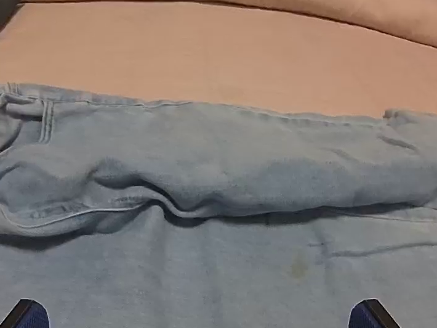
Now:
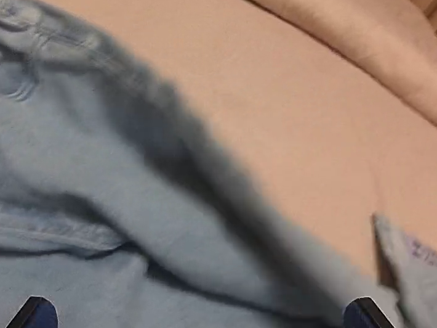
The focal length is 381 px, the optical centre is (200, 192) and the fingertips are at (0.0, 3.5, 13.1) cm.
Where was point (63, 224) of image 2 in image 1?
[103, 202]
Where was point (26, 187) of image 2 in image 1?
[66, 187]
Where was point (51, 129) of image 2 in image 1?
[74, 149]
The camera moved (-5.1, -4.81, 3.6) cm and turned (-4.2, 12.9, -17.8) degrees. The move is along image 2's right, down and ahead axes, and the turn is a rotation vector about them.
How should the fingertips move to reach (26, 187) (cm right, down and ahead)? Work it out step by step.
In image 1: (66, 187)
Lens distortion: noticeable, but triangulation still works here
With the camera's turn undone = (66, 187) rotated by (4.2, -12.9, 17.8) degrees = (-27, 97)
Shift in y = 97 − 187 = -90 px
Pixels from centre = 97 − 192 = -95 px
Depth = (focal length × move down − pixels from centre × move ahead) / shift = (381 × (-4.81) − (-95) × 3.6) / (-90) = (-1832.61 − (-342)) / (-90) = -1490.61 / (-90) = 16.6 cm
Right of the camera ≈ -8.2 cm
Down from the camera ≈ -0.2 cm
From the fingertips = (right, down, depth) − fingertips = (-8.2, -0.2, 16.6) − (0.0, 3.5, 13.1) = (-8.2, -3.7, 3.5) cm
Between the fingers? no
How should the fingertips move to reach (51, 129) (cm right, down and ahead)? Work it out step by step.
In image 1: (74, 149)
Lens distortion: noticeable, but triangulation still works here
With the camera's turn undone = (74, 149) rotated by (4.2, -12.9, 17.8) degrees = (-5, 59)
Shift in y = 59 − 129 = -70 px
Pixels from centre = 59 − 192 = -133 px
Depth = (focal length × move down − pixels from centre × move ahead) / shift = (381 × (-4.81) − (-133) × 3.6) / (-70) = (-1832.61 − (-478.8)) / (-70) = -1353.81 / (-70) = 19.3 cm
Right of the camera ≈ -8.0 cm
Down from the camera ≈ -3.4 cm
From the fingertips = (right, down, depth) − fingertips = (-8.0, -3.4, 19.3) − (0.0, 3.5, 13.1) = (-8.0, -6.9, 6.2) cm
Between the fingers? no
